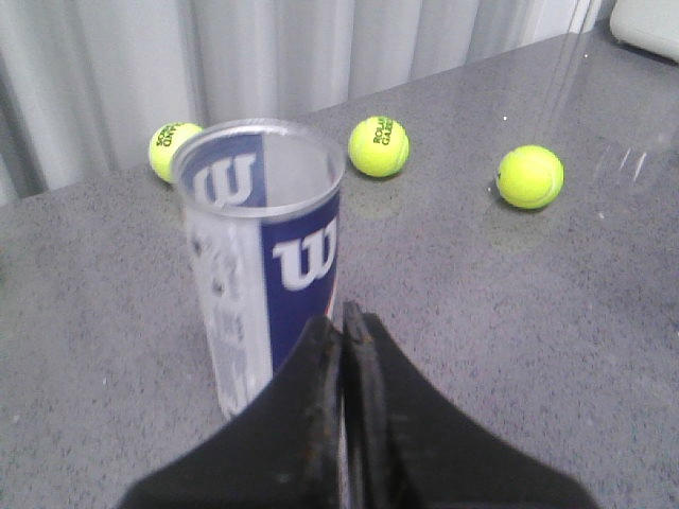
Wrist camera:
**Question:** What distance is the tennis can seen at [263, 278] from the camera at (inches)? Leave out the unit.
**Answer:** 8.8

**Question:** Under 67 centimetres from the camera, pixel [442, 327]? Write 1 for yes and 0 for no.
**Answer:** 1

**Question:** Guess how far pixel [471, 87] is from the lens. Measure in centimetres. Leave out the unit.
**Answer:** 77.2

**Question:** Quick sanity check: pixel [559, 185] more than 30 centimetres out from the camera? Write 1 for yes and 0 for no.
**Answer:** 1

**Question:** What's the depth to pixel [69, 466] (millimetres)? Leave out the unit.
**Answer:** 328

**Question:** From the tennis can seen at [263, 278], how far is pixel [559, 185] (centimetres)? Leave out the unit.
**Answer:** 40.6

